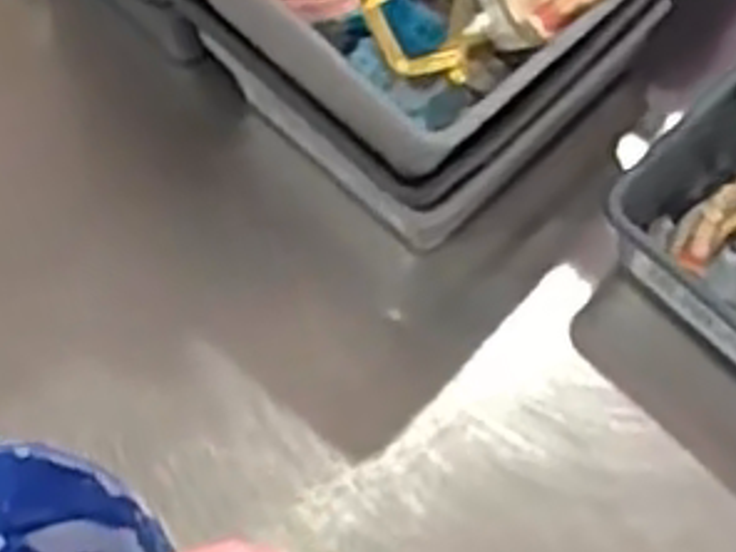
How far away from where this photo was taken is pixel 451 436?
2.180 feet

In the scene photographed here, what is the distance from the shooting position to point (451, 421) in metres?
0.667

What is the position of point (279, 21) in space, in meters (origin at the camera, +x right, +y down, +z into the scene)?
(-0.036, -0.103, 0.594)

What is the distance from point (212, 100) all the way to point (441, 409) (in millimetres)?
199

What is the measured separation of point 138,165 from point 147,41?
6.5 centimetres

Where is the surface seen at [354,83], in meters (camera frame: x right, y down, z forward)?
(-0.005, -0.078, 0.594)

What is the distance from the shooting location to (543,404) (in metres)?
0.666

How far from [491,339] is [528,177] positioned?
91 millimetres

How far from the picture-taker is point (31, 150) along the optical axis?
0.742 meters

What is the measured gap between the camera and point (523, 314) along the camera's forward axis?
690mm

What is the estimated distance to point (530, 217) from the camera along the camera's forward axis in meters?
0.743

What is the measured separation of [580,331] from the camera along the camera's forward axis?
0.678 metres

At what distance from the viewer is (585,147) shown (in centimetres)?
75.2

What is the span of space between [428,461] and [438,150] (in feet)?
0.498

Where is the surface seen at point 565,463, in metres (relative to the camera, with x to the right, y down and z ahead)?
(0.090, 0.085, 0.658)

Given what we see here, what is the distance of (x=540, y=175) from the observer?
732mm
